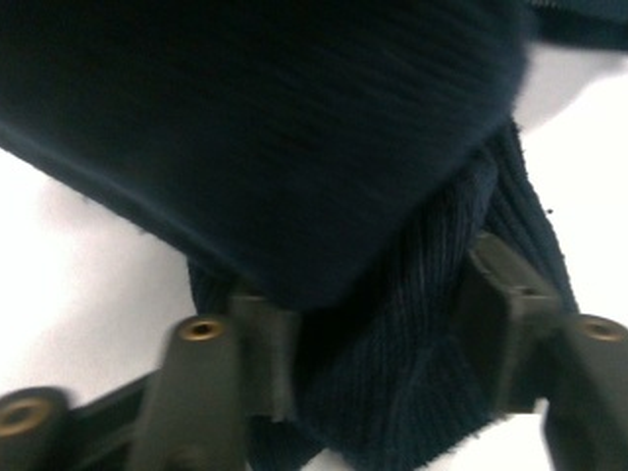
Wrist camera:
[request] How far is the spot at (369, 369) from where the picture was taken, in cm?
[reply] 9.3 centimeters
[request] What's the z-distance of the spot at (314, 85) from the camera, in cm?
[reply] 6.7 centimeters
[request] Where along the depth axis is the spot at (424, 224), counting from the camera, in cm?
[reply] 9.0 centimeters
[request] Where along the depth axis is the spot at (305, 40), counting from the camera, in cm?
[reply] 6.5 centimeters
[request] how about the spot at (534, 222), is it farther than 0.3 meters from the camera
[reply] nope
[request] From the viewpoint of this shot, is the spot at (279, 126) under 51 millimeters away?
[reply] nope
